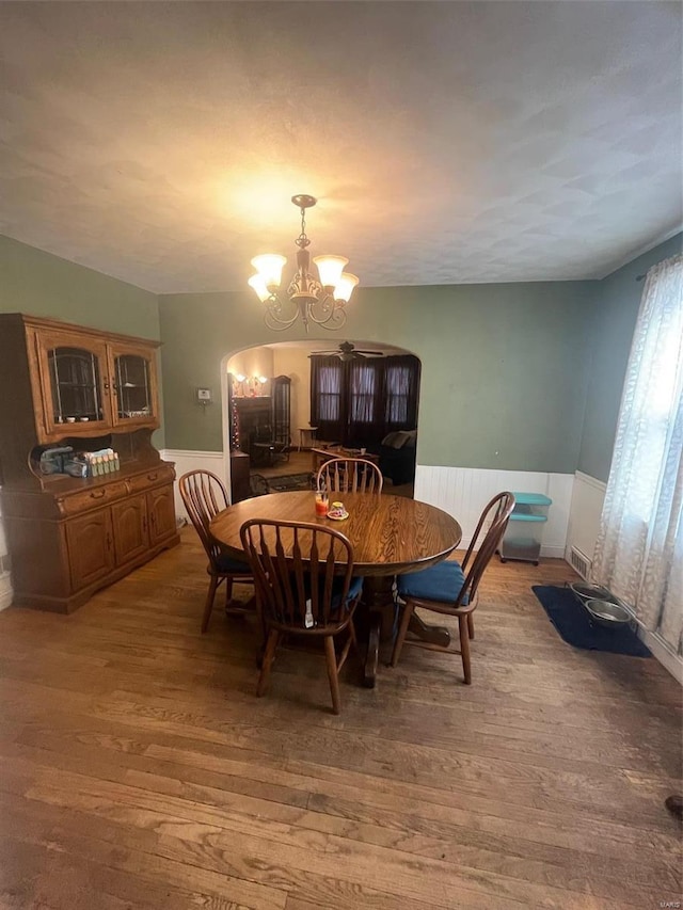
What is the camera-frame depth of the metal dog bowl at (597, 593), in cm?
271.5
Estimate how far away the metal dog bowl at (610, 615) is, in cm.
247.5
